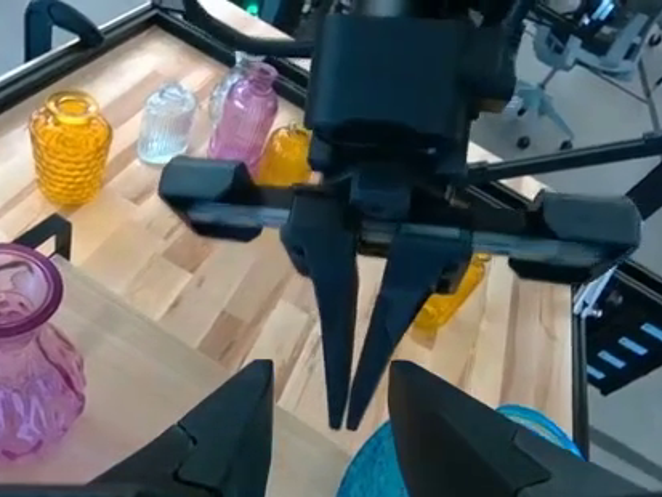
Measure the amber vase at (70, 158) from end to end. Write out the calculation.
True size ~ 10.6 cm
Opposite edges: (70, 92), (70, 204)
Size in pixels = 204 - 92 = 112 px
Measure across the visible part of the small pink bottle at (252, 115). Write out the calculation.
True size ~ 5.6 cm
Opposite edges: (225, 105), (271, 123)
Size in pixels = sqrt((271 - 225)**2 + (123 - 105)**2) = 49 px
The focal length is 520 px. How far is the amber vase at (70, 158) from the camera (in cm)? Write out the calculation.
Distance from the camera = focal length * true size / size in pixels = 520 * 10.6 / 112 = 49.2 cm
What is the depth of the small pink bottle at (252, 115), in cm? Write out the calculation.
Distance from the camera = focal length * true size / size in pixels = 520 * 5.6 / 49 = 59.4 cm
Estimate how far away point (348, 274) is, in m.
0.20
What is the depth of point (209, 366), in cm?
30.5
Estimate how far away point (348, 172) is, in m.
0.20
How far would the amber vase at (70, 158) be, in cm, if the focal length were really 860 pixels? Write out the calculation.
Distance from the camera = focal length * true size / size in pixels = 860 * 10.6 / 112 = 81.4 cm
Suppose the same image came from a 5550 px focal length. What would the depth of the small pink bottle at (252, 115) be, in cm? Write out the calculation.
Distance from the camera = focal length * true size / size in pixels = 5550 * 5.6 / 49 = 634.3 cm
